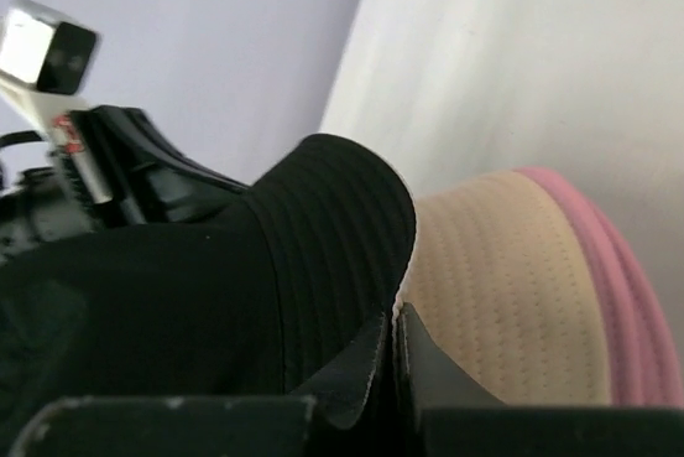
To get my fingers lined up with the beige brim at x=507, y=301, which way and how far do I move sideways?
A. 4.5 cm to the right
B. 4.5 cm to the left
A
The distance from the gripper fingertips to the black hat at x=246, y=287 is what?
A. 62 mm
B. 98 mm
A
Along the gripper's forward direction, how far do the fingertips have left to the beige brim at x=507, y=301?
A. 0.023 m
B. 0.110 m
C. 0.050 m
A
